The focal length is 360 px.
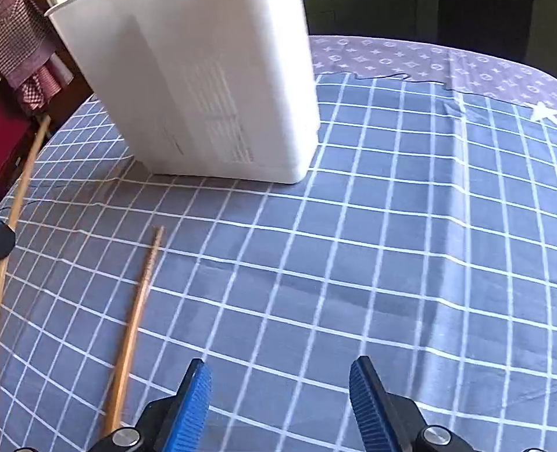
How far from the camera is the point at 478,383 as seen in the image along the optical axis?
14.0 centimetres

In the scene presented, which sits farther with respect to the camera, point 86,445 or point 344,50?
point 344,50

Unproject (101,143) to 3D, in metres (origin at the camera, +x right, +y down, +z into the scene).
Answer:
(-0.182, -0.092, 0.336)

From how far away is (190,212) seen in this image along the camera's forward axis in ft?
0.794

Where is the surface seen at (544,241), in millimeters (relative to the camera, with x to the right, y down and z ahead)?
(165, 2, 178)

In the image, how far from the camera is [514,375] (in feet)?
0.452

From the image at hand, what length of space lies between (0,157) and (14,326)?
1.235m

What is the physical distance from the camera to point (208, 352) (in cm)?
17.7

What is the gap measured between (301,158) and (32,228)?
254 mm

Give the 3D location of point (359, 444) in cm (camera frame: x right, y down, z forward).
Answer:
(3.7, 9.6, 13.6)

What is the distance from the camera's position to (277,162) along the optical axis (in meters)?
0.222

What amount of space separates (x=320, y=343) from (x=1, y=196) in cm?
138.0

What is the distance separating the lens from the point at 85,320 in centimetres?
20.4

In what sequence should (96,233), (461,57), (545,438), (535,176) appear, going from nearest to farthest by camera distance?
1. (545,438)
2. (535,176)
3. (96,233)
4. (461,57)

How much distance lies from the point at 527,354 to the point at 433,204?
105mm

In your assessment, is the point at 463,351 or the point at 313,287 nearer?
the point at 463,351

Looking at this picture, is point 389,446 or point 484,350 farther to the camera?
point 484,350

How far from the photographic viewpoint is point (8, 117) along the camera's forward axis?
108.4 cm

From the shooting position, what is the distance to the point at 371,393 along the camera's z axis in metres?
0.090

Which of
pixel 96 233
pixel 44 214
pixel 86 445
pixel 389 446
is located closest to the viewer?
pixel 389 446

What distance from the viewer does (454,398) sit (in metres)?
0.139

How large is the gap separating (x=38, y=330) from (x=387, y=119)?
307mm

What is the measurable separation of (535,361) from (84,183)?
36.7 cm
